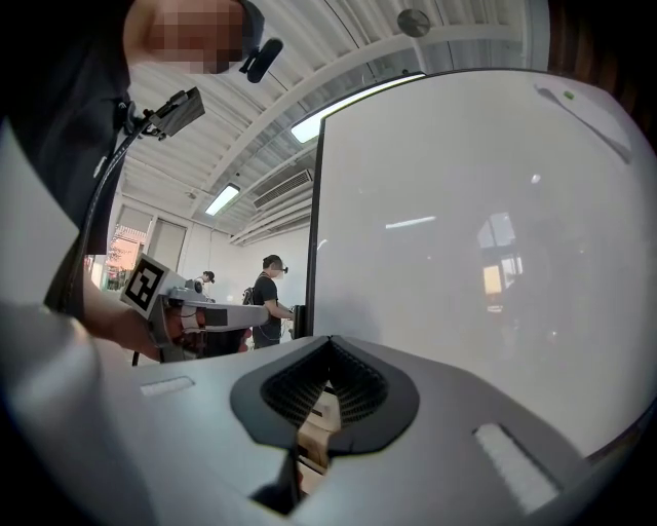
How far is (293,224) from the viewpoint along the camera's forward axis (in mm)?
3151

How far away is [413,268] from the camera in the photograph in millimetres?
193

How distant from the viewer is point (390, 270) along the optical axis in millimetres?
209

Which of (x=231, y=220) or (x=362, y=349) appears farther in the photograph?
(x=231, y=220)

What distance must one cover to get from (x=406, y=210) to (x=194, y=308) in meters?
0.312

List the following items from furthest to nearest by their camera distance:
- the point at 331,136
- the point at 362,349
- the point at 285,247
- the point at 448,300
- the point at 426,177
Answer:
the point at 285,247 → the point at 331,136 → the point at 426,177 → the point at 448,300 → the point at 362,349

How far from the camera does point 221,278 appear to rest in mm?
3656

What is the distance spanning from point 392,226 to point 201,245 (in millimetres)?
4701

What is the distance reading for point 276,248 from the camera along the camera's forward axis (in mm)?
3417

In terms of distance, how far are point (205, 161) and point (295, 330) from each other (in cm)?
285.0

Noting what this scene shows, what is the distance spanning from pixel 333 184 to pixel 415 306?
0.272 meters

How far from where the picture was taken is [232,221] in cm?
348.7

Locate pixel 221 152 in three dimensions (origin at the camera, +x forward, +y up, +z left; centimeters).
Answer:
(163.7, 152.1, 152.7)

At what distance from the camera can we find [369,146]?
0.274 metres

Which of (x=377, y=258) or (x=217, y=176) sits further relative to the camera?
(x=217, y=176)

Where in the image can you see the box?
(320,416)

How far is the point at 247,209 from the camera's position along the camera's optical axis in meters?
3.020

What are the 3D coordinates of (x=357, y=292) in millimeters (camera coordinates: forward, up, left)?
(229, -47, -42)
